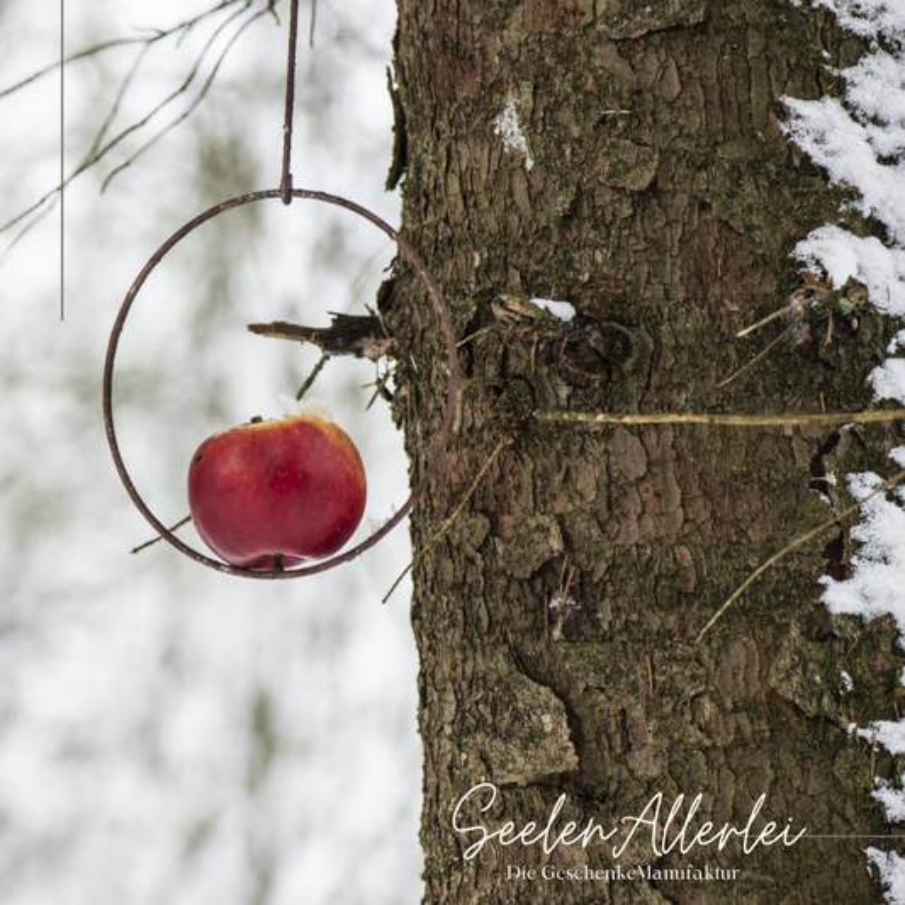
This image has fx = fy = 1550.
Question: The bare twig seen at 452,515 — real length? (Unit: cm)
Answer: 9.6 cm

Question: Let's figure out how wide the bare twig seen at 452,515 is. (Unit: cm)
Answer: 0.3 cm

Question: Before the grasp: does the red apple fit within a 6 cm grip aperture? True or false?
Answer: false

